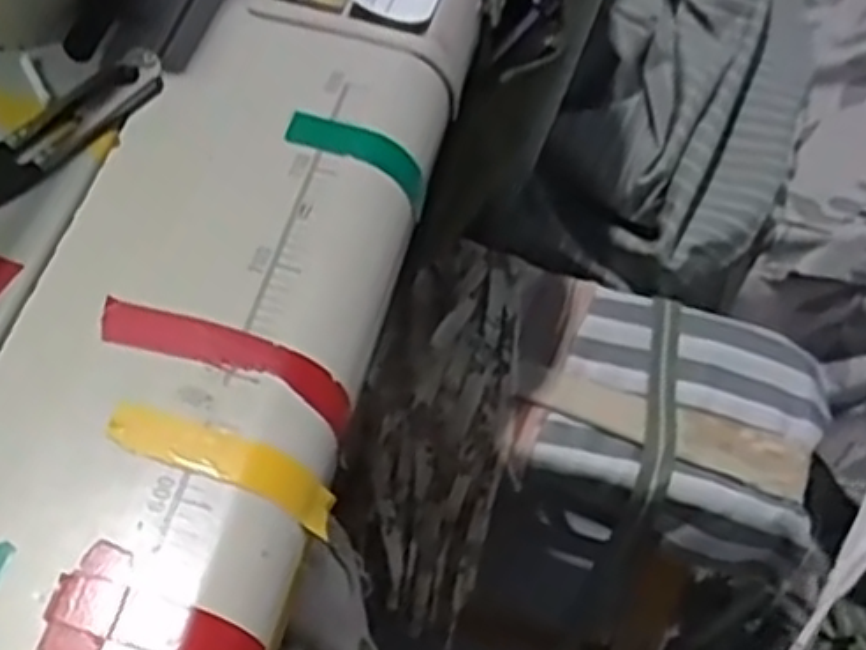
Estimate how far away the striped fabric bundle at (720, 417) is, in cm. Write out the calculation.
Edge pixels: (520, 343), (830, 418)
Actual span: about 23.1 cm
Span in pixels = sqrt((830 - 520)^2 + (418 - 343)^2) = 319 px
Focal length: about 1030 px
Depth = focal length * actual span / span in pixels = 1030 * 23.1 / 319 = 74.6 cm
